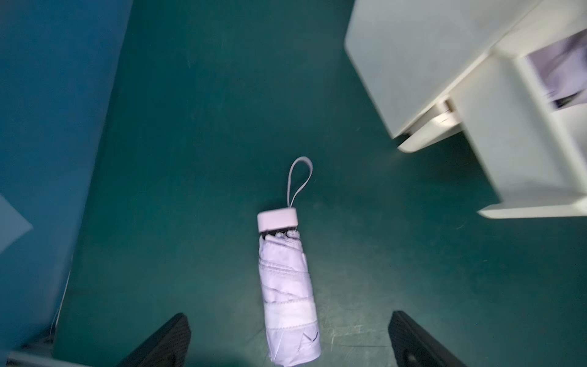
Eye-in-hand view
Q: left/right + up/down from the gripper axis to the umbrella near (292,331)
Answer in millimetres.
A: Right: 3 mm and down: 160 mm.
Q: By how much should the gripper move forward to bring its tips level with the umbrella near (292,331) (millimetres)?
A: 88 mm.
